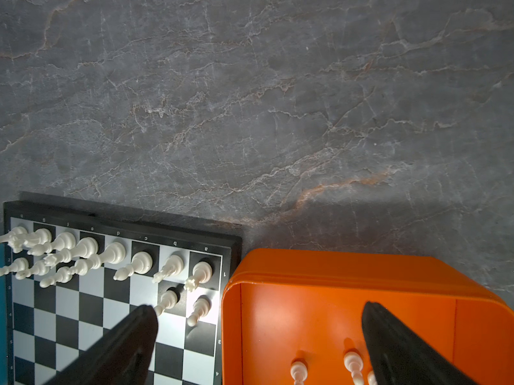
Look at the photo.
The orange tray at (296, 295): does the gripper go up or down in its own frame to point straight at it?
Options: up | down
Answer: down
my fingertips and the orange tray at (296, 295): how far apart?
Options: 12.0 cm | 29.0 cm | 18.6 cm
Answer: 12.0 cm
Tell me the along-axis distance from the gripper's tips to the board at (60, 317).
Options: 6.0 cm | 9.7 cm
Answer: 9.7 cm
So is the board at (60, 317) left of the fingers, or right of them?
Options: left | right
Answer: left
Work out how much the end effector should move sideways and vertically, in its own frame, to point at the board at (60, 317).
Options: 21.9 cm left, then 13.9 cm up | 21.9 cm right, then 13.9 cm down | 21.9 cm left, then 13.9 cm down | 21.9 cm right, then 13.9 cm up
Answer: 21.9 cm left, then 13.9 cm down
